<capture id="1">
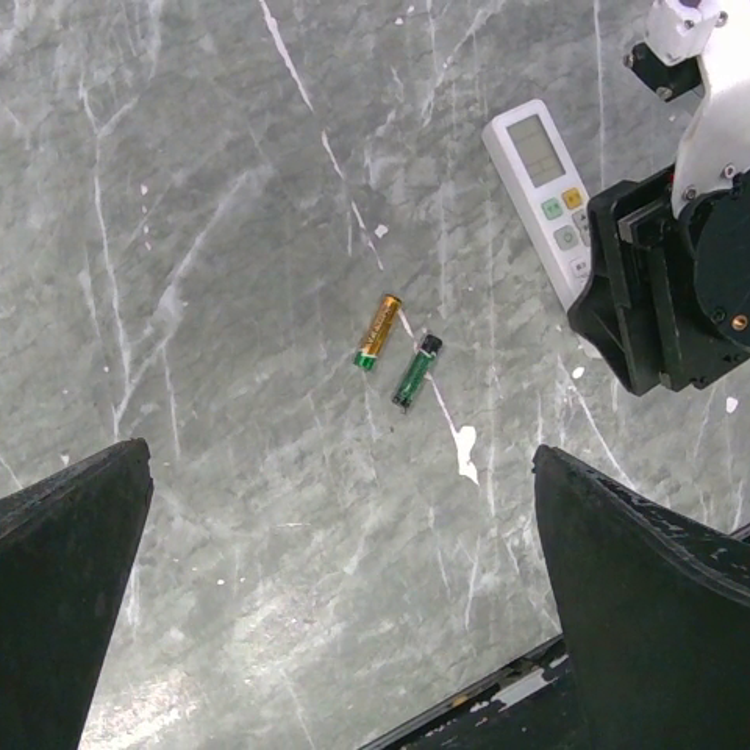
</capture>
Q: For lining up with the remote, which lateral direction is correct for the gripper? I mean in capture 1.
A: right
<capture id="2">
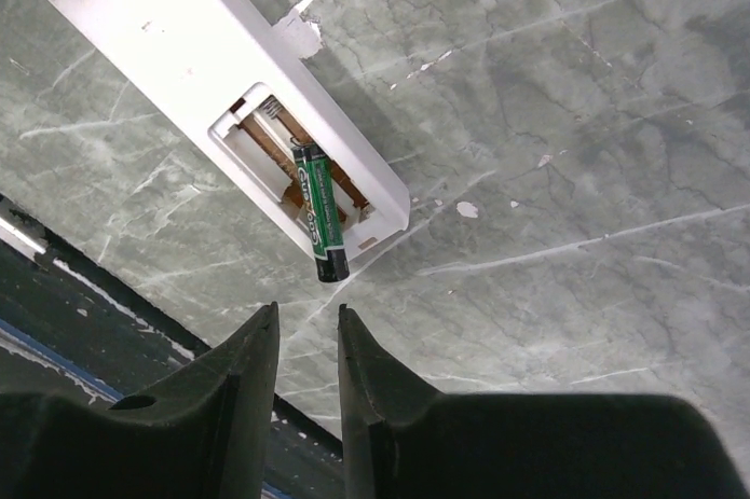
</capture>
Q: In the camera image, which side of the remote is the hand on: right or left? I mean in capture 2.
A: right
